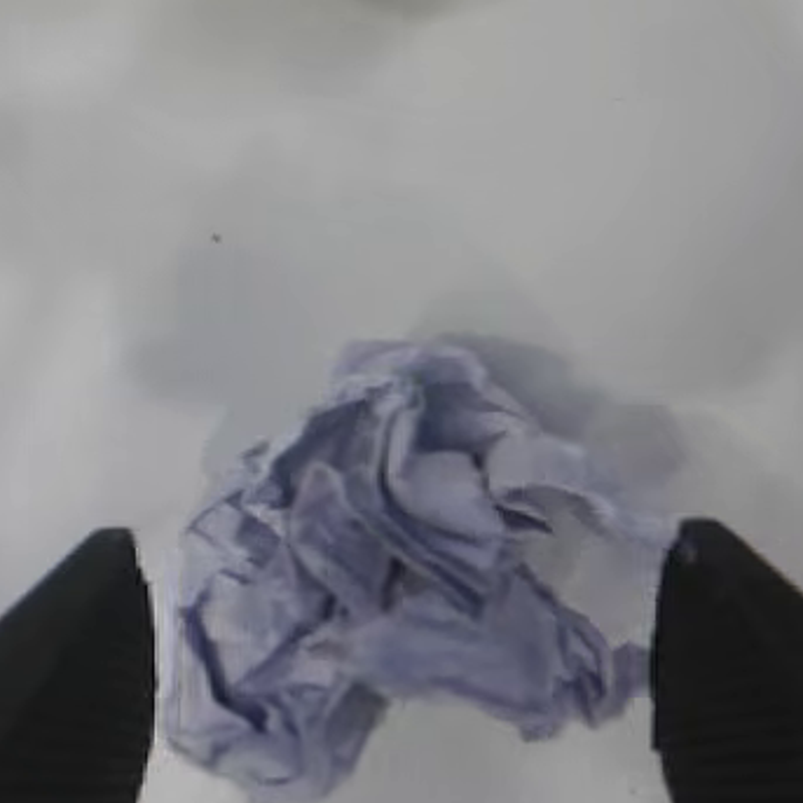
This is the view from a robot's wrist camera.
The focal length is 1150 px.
Going by the picture from the wrist, should the gripper shift up or shift down to point at the paper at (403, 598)? Use a full sentence.
Answer: In this camera frame, the fingers aim at the paper once they move down.
How much farther forward along the tool axis is the paper than the fingertips? Use a full sentence.
Answer: Ignoring sideways offset, the paper is ahead of the fingertips along the tool axis by 13 millimetres.
Left/right offset of the paper with respect to the end effector? Use a full sentence.
Answer: The off-center distance of the paper from the gripper centerline is 1 millimetre to the right.
